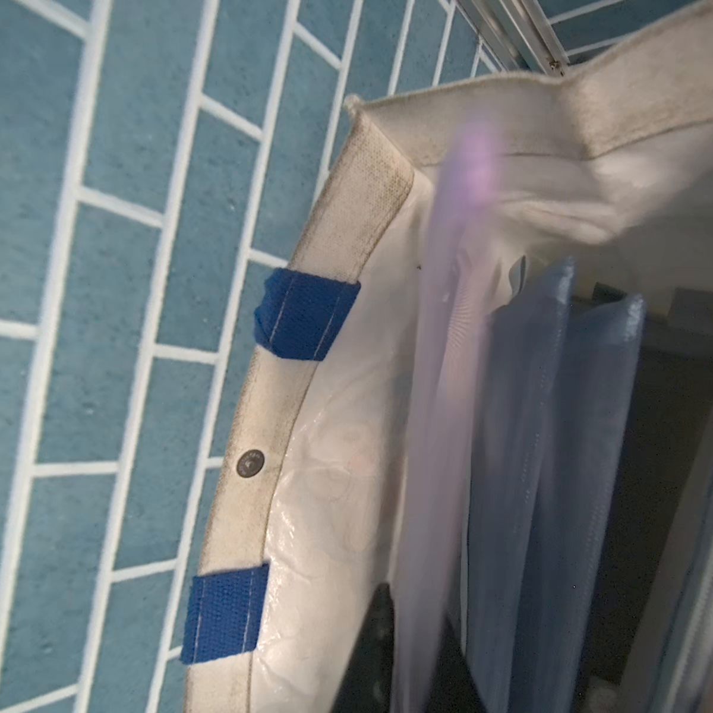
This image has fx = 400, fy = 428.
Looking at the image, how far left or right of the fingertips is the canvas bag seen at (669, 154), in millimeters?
right by 74 millimeters

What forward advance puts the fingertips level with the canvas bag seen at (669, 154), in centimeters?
6.0 centimeters

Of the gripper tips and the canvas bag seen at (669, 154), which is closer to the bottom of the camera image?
the gripper tips

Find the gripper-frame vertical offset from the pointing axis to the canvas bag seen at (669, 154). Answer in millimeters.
up by 88 millimeters

